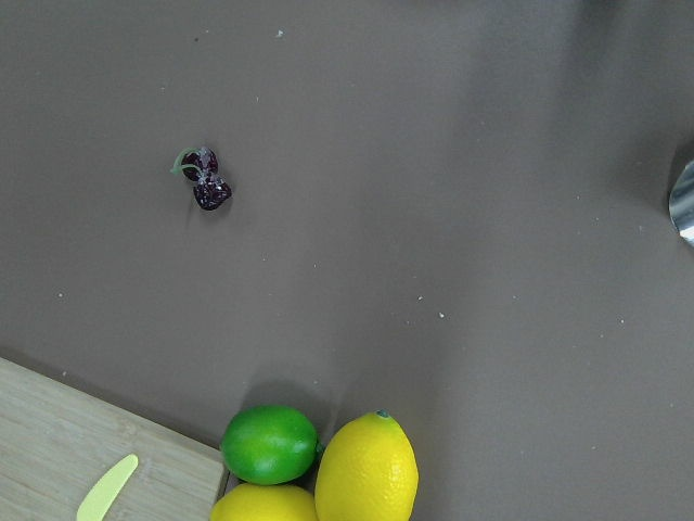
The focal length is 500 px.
Depth estimate for the spot at pixel (580, 484), please. I need it in cm. Answer in JSON. Answer: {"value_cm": 34.1}
Depth reading at the spot at pixel (78, 115)? I need it in cm. Answer in JSON. Answer: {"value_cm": 42.7}
Range to the spot at pixel (33, 212)? I need it in cm. Answer in JSON. Answer: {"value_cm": 43.7}
